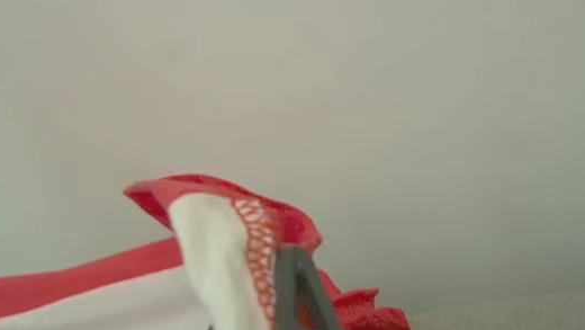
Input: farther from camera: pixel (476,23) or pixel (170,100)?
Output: Pixel (170,100).
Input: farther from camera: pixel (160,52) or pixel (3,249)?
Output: Pixel (3,249).
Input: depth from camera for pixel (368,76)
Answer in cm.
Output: 31.9cm.
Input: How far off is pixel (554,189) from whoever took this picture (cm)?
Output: 32.7cm.
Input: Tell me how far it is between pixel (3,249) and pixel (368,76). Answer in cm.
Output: 31.7cm.
